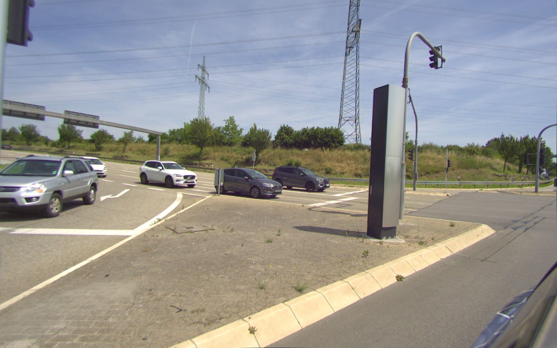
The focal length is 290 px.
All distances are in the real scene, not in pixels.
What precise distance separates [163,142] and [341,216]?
62.0 m

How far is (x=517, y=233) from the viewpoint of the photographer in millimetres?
7248

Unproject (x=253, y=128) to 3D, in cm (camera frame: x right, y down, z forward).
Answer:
(-348, -654, 4654)

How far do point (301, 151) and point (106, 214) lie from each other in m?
38.8

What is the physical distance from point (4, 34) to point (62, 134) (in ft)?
299

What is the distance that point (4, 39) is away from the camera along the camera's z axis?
1.85m

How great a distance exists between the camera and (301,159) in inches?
1750

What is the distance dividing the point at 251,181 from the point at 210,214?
6.66 meters

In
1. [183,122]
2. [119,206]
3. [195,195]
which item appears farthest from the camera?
[183,122]

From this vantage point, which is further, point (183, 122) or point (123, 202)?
point (183, 122)

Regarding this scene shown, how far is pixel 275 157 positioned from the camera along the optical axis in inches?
1829

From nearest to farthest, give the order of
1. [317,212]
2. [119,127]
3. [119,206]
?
[317,212] → [119,206] → [119,127]

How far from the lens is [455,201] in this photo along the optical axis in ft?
51.3

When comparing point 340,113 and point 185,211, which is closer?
point 185,211

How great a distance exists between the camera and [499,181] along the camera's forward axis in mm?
34038

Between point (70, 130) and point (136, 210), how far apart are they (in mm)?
82908

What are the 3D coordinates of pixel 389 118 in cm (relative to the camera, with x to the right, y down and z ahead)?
(228, -100, 570)

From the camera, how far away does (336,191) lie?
20401 millimetres

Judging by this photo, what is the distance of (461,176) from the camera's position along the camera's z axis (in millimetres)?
37135

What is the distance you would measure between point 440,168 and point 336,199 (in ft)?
98.0

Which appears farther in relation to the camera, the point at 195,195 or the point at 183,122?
the point at 183,122

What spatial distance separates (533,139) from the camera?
49.9 meters

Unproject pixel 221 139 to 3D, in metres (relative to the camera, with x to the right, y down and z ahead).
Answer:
(-10.27, -5.77, 55.92)
